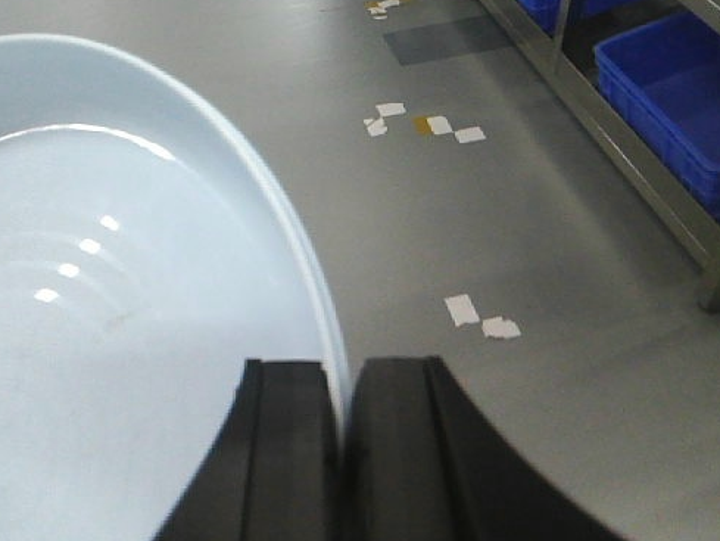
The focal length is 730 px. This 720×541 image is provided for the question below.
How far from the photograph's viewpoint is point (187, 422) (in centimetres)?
16.7

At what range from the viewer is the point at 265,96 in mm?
1844

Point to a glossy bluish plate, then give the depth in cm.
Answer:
(53,339), 18.2 cm

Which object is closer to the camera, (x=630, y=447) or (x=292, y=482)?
(x=292, y=482)

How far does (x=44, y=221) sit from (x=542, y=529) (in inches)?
6.10

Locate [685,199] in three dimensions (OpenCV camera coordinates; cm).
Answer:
(58.5, -12.9, 133.3)

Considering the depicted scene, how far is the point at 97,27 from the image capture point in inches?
82.24

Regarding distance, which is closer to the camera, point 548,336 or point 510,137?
point 548,336

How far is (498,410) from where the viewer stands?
1.265 metres

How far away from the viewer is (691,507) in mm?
1154

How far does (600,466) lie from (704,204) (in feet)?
1.610

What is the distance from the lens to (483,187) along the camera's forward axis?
160.3cm

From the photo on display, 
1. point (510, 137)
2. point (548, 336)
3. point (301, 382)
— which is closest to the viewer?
point (301, 382)

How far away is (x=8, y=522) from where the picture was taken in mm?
172

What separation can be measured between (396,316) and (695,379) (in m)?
0.522

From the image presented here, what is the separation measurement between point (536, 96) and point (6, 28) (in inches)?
61.44

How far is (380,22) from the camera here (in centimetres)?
204.9

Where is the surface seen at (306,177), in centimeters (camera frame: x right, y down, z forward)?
(-12.0, -21.1, 164.1)
